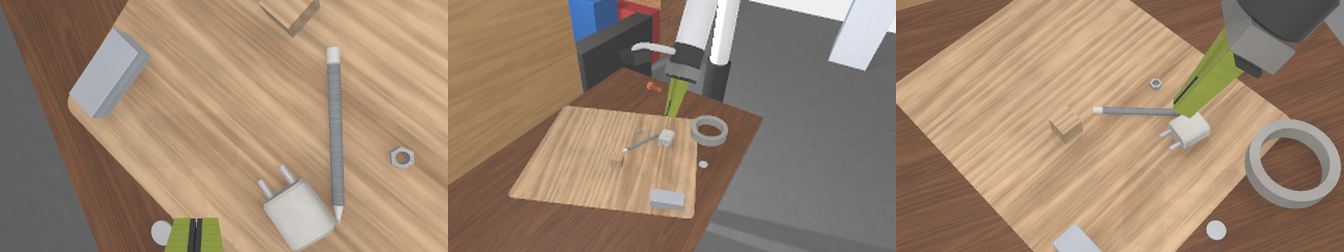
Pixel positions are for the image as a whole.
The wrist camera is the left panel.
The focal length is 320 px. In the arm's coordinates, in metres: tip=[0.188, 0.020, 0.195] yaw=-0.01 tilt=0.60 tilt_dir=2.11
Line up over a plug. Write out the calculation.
Plug: at (297, 212)
Going straight down, the gripper lands at: (257, 180)
Offset right in the image ≈ 0.033 m
Offset up in the image ≈ -0.014 m
Image right, in the arm's axes = (cos(yaw), sin(yaw)) = (cos(-0.01), sin(-0.01)) = (1.000, -0.010)
Image up, in the arm's axes = (-sin(yaw), cos(yaw)) = (0.010, 1.000)
Move = offset right × image right + offset up × image up = 0.033 × (1.000, -0.010) + (-0.014) × (0.010, 1.000) = (0.033, -0.014) m
Target = tip + move = (0.188, 0.020) + (0.033, -0.014) = (0.221, 0.006) m
Length of the move = √(0.033² + (-0.014)²) = 0.036 m
Lined up already (within 0.02 m)? 0.036 ≥ 0.02, so no
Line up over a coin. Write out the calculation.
Coin: at (161, 232)
Going straight down, the gripper lands at: (257, 180)
Offset right in the image ≈ -0.084 m
Offset up in the image ≈ -0.049 m
Image right, in the arm's axes = (cos(yaw), sin(yaw)) = (cos(-0.01), sin(-0.01)) = (1.000, -0.010)
Image up, in the arm's axes = (-sin(yaw), cos(yaw)) = (0.010, 1.000)
Move = offset right × image right + offset up × image up = -0.084 × (1.000, -0.010) + (-0.049) × (0.010, 1.000) = (-0.084, -0.048) m
Target = tip + move = (0.188, 0.020) + (-0.084, -0.048) = (0.104, -0.028) m
Length of the move = √((-0.084)² + (-0.048)²) = 0.097 m
Lined up already (within 0.02 m)? 0.097 ≥ 0.02, so no
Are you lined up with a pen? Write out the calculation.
Pen: at (335, 129)
Going straight down, the gripper lands at: (257, 180)
Offset right in the image ≈ 0.057 m
Offset up in the image ≈ 0.040 m
Image right, in the arm's axes = (cos(yaw), sin(yaw)) = (cos(-0.01), sin(-0.01)) = (1.000, -0.010)
Image up, in the arm's axes = (-sin(yaw), cos(yaw)) = (0.010, 1.000)
Move = offset right × image right + offset up × image up = 0.057 × (1.000, -0.010) + 0.040 × (0.010, 1.000) = (0.057, 0.039) m
Target = tip + move = (0.188, 0.020) + (0.057, 0.039) = (0.245, 0.059) m
Length of the move = √(0.057² + 0.039²) = 0.069 m
Lined up (within 0.02 m)? 0.069 ≥ 0.02, so no
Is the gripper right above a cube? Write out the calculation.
Cube: at (290, 12)
Going straight down, the gripper lands at: (257, 180)
Offset right in the image ≈ 0.029 m
Offset up in the image ≈ 0.115 m
Image right, in the arm's axes = (cos(yaw), sin(yaw)) = (cos(-0.01), sin(-0.01)) = (1.000, -0.010)
Image up, in the arm's axes = (-sin(yaw), cos(yaw)) = (0.010, 1.000)
Move = offset right × image right + offset up × image up = 0.029 × (1.000, -0.010) + 0.115 × (0.010, 1.000) = (0.030, 0.115) m
Target = tip + move = (0.188, 0.020) + (0.030, 0.115) = (0.218, 0.135) m
Length of the move = √(0.030² + 0.115²) = 0.119 m
Lined up (within 0.02 m)? 0.119 ≥ 0.02, so no
